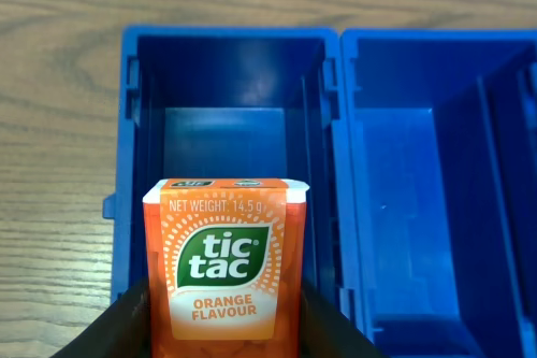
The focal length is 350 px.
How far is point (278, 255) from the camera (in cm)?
8.0
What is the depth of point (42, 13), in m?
0.255
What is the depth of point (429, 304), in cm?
21.4
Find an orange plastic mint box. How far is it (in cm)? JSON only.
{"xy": [223, 224], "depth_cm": 8.0}
